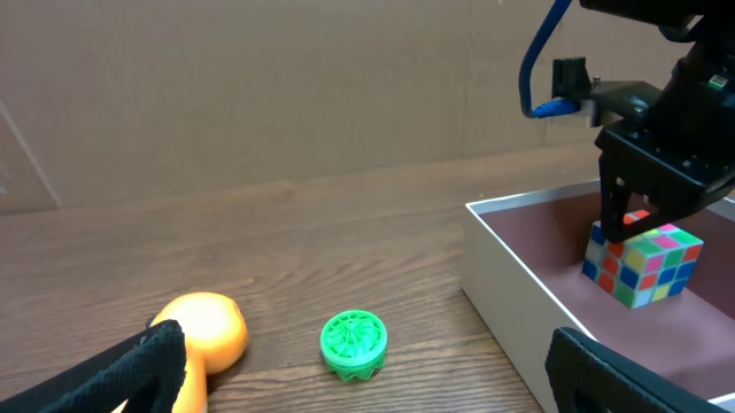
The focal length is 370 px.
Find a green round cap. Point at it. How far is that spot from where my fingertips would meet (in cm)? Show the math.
Where the fingertips would meet: pixel (365, 339), depth ≈ 9.5 cm
Green round cap: pixel (353, 333), depth ≈ 28.5 cm
Ahead = object depth − fingertip depth = 28.5 − 9.5 = 19.0 cm
Right of the fingertips ≈ -1.2 cm
Down from the fingertips ≈ 6.2 cm
Total distance = √(ahead² + right² + down²) = √(19.0² + (-1.2)² + 6.2²) = 20.0 cm
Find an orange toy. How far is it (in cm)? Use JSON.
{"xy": [204, 311], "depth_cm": 27.2}
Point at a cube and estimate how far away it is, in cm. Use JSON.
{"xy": [641, 269], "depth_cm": 29.4}
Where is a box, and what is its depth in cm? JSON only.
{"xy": [526, 287], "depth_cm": 23.8}
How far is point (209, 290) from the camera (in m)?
0.38
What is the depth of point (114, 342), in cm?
32.8
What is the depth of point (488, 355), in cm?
28.6
